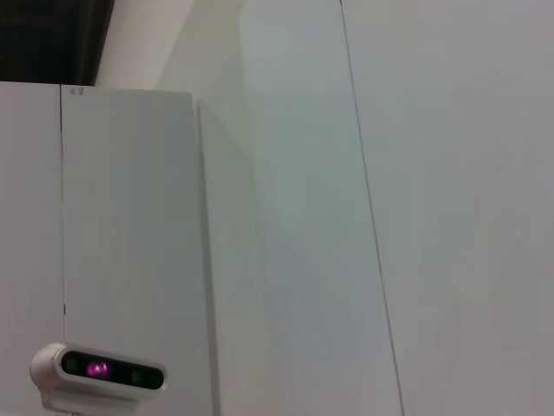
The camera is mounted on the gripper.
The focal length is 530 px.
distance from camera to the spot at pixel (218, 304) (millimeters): 1195
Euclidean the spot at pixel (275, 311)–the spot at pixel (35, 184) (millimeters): 681
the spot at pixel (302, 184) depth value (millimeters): 849
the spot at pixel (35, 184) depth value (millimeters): 1245
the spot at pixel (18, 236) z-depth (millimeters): 1208
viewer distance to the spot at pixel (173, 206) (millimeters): 1307
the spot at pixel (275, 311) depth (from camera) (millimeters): 929
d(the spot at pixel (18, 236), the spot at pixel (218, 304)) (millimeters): 473
